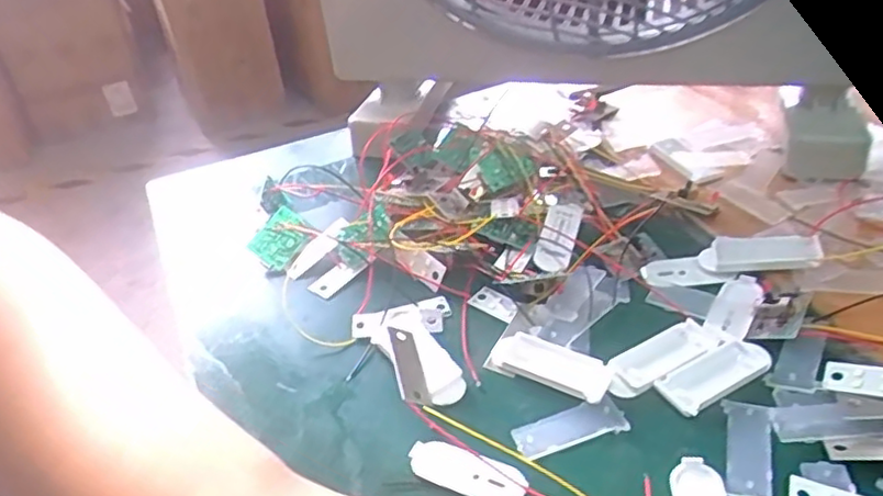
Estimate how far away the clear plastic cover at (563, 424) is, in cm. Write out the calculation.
Edges: (515, 445), (622, 411)
Physical span ≈ 4.9 cm
Span in the image = √((622 - 515)² + (445 - 411)²) = 112 px
Focal length ≈ 720 px
Distance = focal length × physical span / span in the image = 720 × 4.9 / 112 = 31.5 cm
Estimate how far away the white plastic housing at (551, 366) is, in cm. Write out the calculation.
Edges: (496, 343), (609, 386)
Physical span ≈ 5.7 cm
Span in the image = √((609 - 496)² + (386 - 343)²) = 121 px
Distance = focal length × physical span / span in the image = 720 × 5.7 / 121 = 33.9 cm
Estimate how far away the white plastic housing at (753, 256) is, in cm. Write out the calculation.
Edges: (696, 256), (823, 253)
Physical span ≈ 6.7 cm
Span in the image = √((823 - 696)² + (256 - 253)²) = 127 px
Distance = focal length × physical span / span in the image = 720 × 6.7 / 127 = 38.0 cm
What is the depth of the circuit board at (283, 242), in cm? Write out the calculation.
Edges: (300, 216), (261, 262)
Physical span ≈ 3.6 cm
Span in the image = √((300 - 261)² + (262 - 216)²) = 60 px
Distance = focal length × physical span / span in the image = 720 × 3.6 / 60 = 43.2 cm
